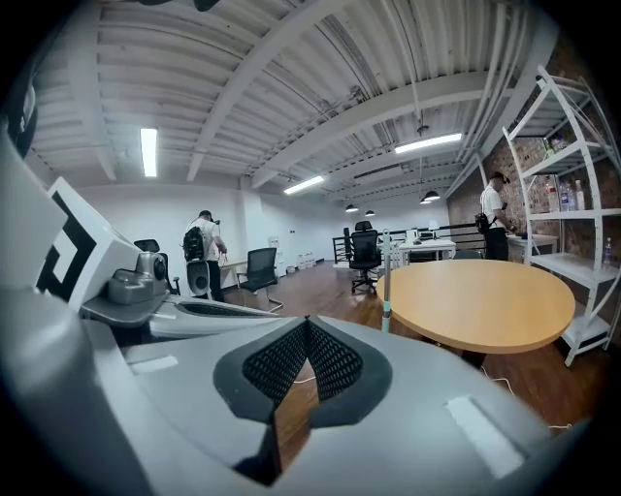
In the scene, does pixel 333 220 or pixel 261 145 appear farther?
pixel 333 220

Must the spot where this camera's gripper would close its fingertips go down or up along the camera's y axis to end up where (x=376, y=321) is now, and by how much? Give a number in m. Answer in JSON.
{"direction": "down", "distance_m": 0.778}

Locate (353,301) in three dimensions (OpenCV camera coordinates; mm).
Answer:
(627, 821, 2013)

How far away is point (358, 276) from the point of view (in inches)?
126.22

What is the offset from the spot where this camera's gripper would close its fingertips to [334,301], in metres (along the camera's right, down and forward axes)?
(0.361, 0.796, 2.004)

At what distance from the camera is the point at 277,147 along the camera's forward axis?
2.502 metres

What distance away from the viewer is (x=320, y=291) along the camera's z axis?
2633 millimetres

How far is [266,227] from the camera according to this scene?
13.312ft

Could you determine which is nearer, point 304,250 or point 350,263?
point 350,263

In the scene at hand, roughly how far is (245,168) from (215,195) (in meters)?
0.937

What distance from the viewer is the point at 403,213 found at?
182.60 inches

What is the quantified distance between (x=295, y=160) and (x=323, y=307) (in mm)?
2581

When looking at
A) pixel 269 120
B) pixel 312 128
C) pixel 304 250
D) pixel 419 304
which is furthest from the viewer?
pixel 304 250

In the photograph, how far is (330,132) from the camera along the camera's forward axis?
6.236ft

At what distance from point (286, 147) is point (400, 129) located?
2.223 metres

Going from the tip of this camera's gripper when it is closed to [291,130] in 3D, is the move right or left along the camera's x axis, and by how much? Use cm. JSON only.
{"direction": "left", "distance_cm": 31.7}

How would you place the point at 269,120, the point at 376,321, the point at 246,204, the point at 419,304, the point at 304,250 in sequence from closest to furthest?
the point at 419,304 < the point at 376,321 < the point at 269,120 < the point at 246,204 < the point at 304,250

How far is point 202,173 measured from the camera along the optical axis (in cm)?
265.2

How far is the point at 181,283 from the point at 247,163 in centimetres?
276.1

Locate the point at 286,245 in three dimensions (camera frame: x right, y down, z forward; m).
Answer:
(-0.767, -0.008, 4.591)

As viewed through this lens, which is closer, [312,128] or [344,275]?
[312,128]

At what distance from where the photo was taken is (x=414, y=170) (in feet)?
12.059

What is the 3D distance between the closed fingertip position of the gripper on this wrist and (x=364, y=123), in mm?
2439

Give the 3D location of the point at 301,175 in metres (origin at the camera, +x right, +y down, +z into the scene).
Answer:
(-0.276, -2.022, 3.958)

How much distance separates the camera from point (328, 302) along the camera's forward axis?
211.7cm

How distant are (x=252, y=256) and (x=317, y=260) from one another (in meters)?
3.971

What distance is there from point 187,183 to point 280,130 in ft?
7.409
